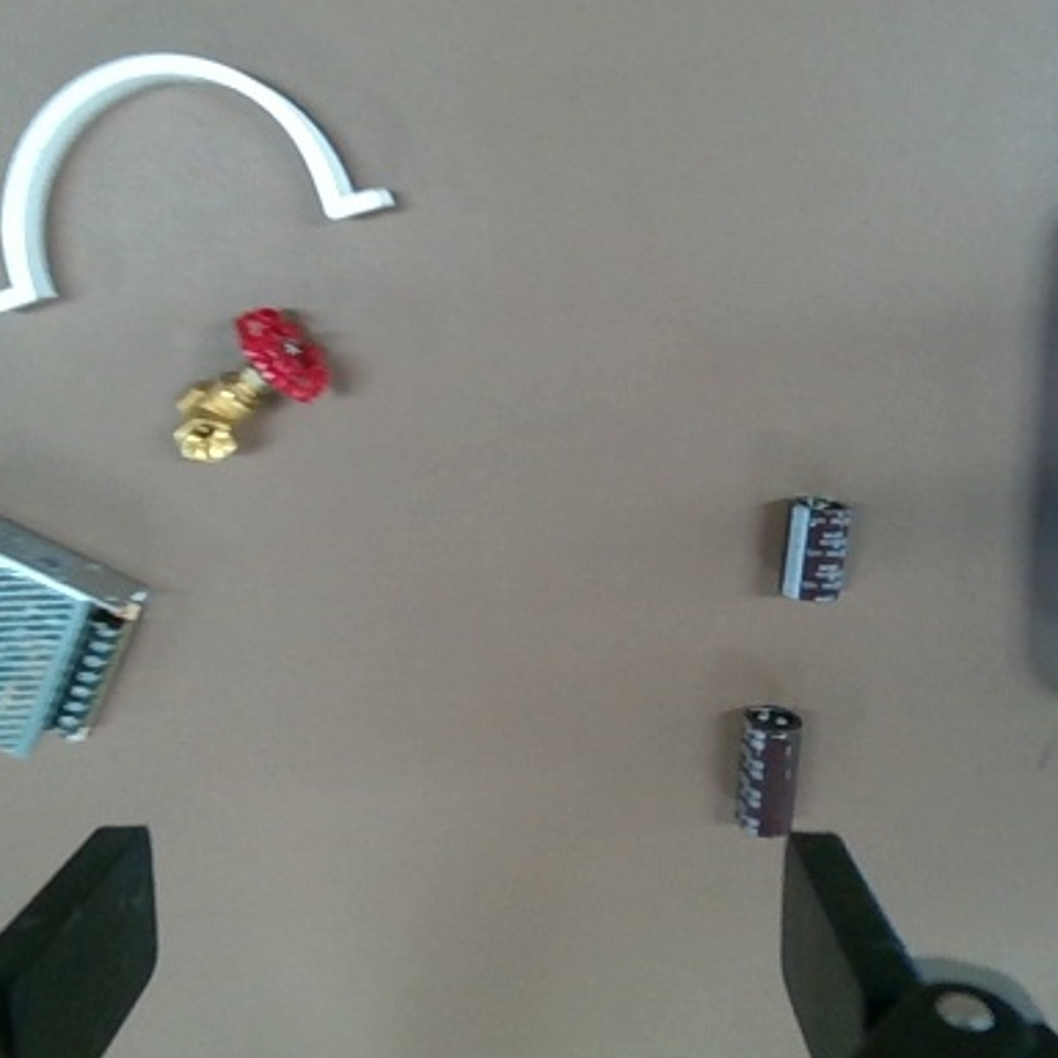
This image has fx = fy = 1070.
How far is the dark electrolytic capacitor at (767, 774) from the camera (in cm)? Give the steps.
Actual size ≈ 6.7 cm
Edge pixels: (763, 836), (773, 707)
Size in the image = √((773 − 763)² + (836 − 707)²) = 129 px
Depth = focal length × actual size / size in the image = 1070 × 6.7 / 129 = 55.6 cm
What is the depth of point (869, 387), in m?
0.53
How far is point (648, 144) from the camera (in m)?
0.50
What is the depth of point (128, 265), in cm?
52.1
